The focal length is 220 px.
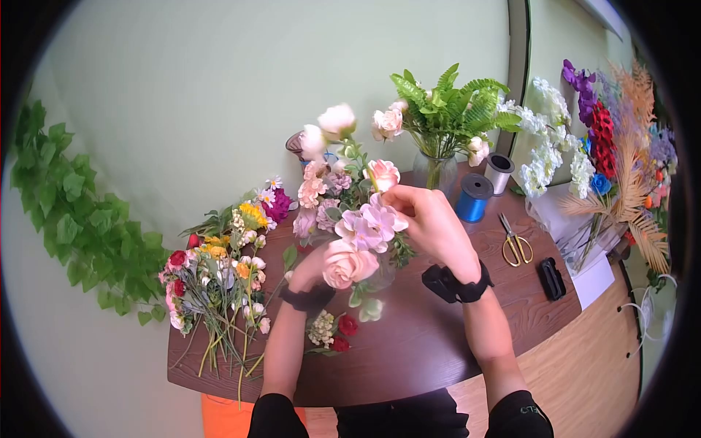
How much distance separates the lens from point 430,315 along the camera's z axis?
1.333 feet

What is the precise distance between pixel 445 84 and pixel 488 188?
0.280m

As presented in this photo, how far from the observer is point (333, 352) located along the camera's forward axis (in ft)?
1.313

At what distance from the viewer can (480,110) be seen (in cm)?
31.7

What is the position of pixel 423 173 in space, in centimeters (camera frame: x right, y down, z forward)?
(16.9, -10.3, 44.6)

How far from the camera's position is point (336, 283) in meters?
0.229

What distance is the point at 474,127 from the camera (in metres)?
0.327

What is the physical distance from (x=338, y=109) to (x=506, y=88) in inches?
12.00

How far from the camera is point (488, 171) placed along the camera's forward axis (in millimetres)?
538

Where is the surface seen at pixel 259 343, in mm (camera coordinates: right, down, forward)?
(-200, 289, 451)

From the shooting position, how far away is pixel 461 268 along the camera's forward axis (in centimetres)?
23.8

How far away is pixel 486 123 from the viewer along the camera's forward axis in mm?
302

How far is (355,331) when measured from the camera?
41.9cm

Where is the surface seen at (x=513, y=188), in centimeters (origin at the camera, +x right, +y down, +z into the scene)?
(52.3, -10.6, 53.9)
